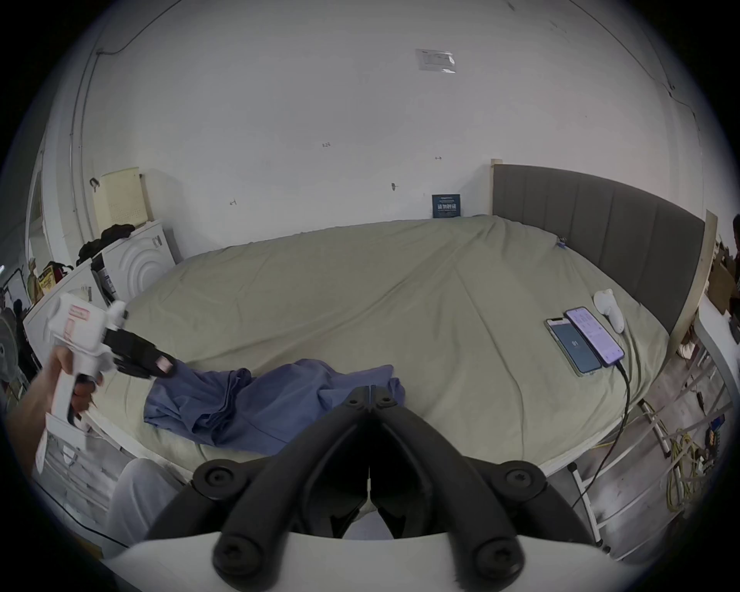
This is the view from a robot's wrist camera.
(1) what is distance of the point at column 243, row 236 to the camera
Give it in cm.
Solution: Depth: 122.8 cm.
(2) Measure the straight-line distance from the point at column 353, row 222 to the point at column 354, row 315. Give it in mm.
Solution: Roughly 916 mm in a straight line.
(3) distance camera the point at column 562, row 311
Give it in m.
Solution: Roughly 0.361 m.
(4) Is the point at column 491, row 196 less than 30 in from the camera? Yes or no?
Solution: No.
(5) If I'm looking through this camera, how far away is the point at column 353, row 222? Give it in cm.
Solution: Around 122.4 cm.
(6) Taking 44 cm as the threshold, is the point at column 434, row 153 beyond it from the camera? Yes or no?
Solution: Yes.
